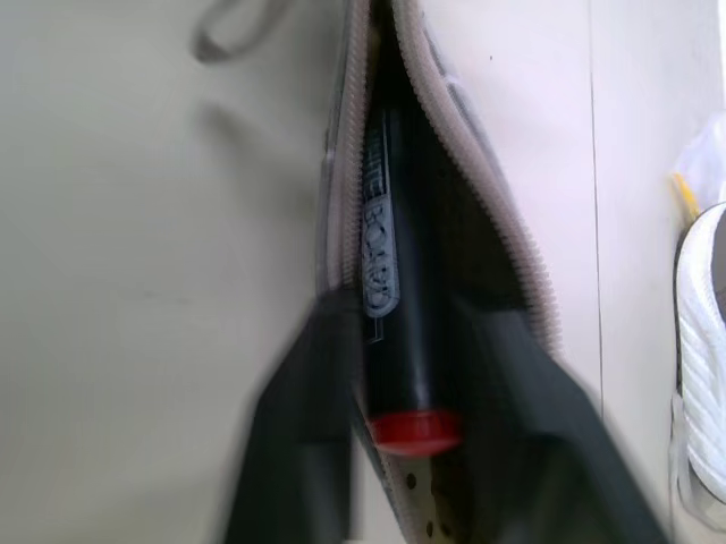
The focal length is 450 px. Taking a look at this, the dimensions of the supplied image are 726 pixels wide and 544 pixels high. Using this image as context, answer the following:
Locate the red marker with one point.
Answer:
[398,283]

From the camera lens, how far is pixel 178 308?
12.7cm

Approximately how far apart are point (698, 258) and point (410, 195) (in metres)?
0.406

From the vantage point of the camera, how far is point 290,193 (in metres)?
0.155

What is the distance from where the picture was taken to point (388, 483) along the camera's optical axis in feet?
0.313

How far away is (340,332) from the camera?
0.081 m

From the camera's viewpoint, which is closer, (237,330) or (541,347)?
(541,347)

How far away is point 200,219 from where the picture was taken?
0.134m

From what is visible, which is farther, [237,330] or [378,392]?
[237,330]

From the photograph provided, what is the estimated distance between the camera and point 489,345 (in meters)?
0.074

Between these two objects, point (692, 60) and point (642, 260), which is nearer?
point (642, 260)

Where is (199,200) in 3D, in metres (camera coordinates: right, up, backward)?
(-0.048, 0.021, -0.134)

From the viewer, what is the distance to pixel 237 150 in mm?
144

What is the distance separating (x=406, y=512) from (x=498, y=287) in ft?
0.167

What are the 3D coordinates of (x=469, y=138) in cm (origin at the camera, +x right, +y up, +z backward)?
(2.5, 2.9, -9.9)

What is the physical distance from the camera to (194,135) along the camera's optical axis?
0.444 feet

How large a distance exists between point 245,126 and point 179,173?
28 millimetres
